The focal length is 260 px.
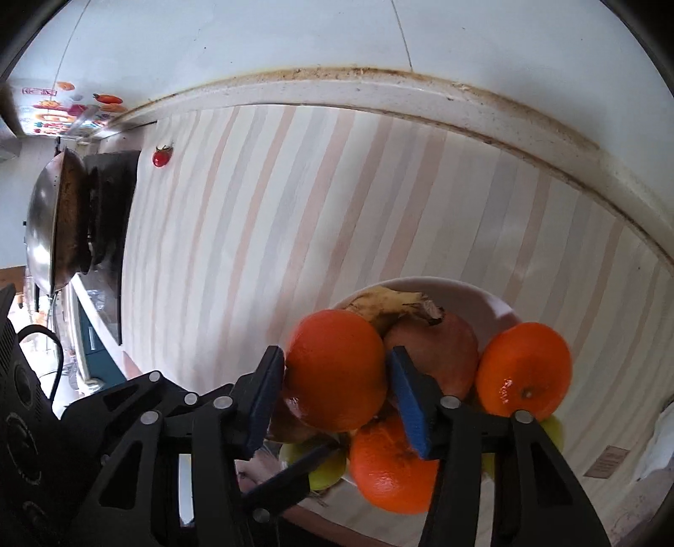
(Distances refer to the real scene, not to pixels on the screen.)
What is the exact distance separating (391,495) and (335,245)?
0.625 ft

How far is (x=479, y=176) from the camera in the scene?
16.5 cm

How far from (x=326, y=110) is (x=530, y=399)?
0.27m

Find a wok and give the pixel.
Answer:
(55, 219)

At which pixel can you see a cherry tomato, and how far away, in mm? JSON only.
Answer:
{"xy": [162, 157], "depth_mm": 283}

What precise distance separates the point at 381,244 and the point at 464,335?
0.329 feet

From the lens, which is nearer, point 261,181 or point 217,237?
point 261,181

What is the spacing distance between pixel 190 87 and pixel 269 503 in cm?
38.7

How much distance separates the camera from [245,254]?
0.25m

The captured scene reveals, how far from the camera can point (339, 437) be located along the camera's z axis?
0.18 m

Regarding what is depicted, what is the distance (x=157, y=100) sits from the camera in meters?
0.24

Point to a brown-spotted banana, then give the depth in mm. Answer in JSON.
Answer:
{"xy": [388, 305], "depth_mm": 144}

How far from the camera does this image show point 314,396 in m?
0.11

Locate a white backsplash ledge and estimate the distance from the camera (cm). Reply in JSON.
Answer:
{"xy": [379, 91], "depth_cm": 15.4}

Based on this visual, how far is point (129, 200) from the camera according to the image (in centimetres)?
34.7

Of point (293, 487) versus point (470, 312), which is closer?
point (293, 487)

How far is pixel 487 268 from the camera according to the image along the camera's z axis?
0.563ft

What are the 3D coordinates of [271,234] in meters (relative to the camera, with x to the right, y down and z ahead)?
(-0.060, -0.048, 0.237)

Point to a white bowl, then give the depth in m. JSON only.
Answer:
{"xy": [476, 295], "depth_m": 0.149}

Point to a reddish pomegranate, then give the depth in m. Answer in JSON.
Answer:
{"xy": [438, 349], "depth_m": 0.121}

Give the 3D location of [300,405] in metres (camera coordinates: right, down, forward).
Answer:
(-0.016, 0.056, 0.112)

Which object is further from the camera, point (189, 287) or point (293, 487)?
point (189, 287)

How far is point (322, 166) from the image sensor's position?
0.21 m
